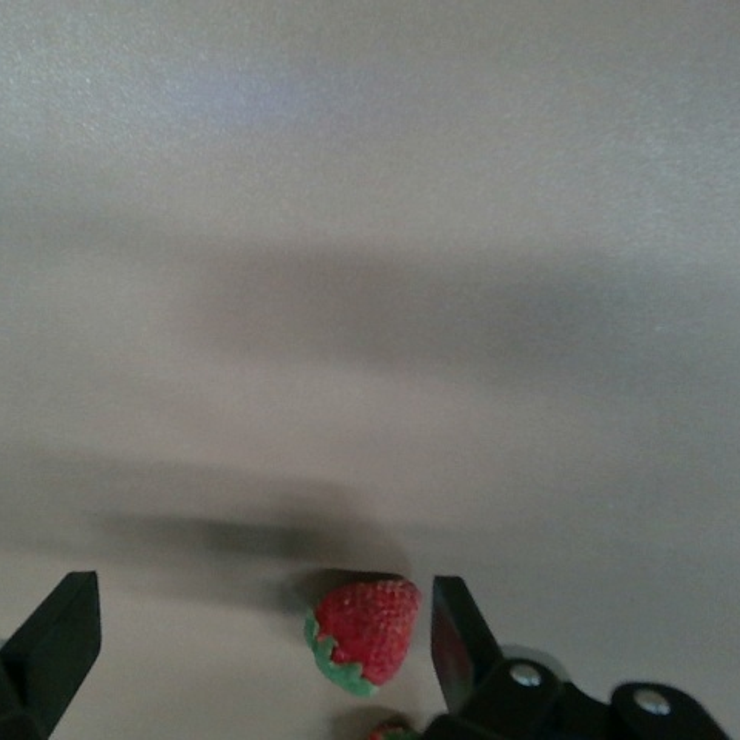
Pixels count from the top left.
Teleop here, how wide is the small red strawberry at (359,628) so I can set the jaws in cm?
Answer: 3.1
